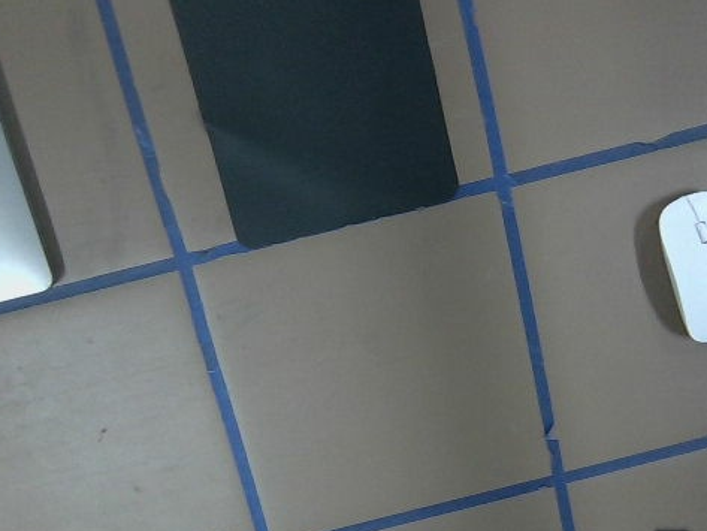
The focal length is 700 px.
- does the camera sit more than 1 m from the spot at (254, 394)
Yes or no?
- No.
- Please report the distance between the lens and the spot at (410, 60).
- Roughly 0.487 m.
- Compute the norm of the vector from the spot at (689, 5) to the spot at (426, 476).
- Roughly 0.395 m.
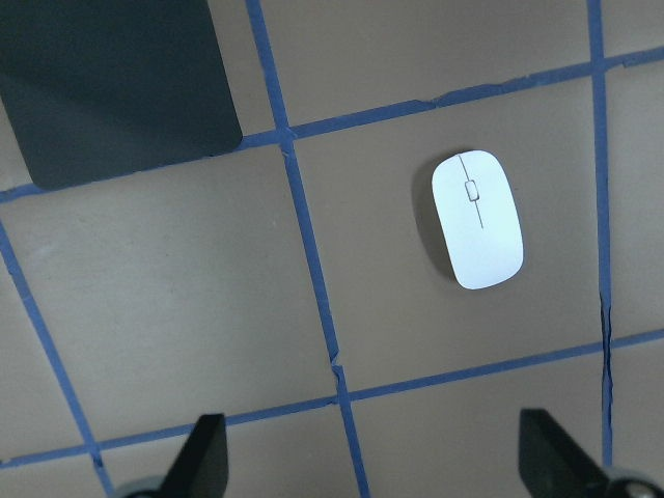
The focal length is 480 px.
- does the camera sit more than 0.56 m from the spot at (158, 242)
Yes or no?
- No.
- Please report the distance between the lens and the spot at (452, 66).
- Roughly 0.331 m.
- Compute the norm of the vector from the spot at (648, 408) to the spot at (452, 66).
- Roughly 0.339 m.
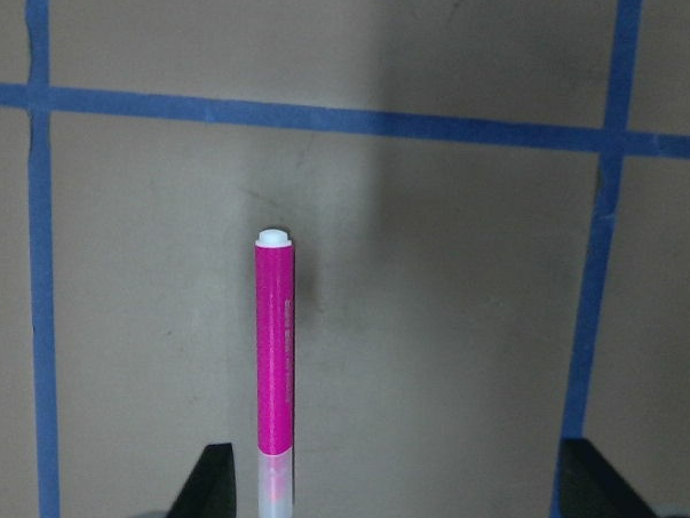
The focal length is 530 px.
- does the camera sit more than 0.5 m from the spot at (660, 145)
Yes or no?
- No.
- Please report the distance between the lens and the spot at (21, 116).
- Roughly 0.221 m.
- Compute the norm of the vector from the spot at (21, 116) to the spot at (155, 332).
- Roughly 0.105 m.
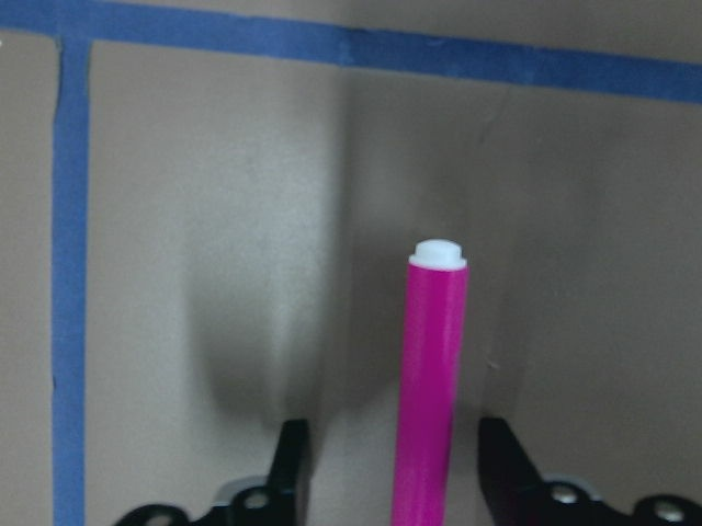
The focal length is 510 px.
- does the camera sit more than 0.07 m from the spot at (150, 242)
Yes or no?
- Yes.
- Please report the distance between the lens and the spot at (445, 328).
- Roughly 0.133 m.
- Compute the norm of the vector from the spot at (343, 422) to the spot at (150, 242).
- Roughly 0.076 m.
